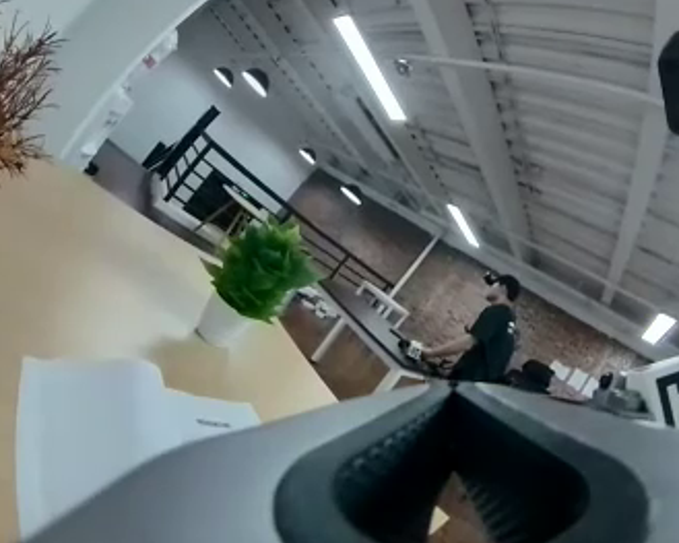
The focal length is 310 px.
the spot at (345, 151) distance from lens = 5.28 meters.
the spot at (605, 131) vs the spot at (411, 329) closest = The spot at (605, 131).
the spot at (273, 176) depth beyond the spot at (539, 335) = 1.82 meters.
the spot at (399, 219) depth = 5.09 meters.
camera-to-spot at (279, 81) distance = 5.11 meters.
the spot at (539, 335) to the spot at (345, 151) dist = 4.41 meters.
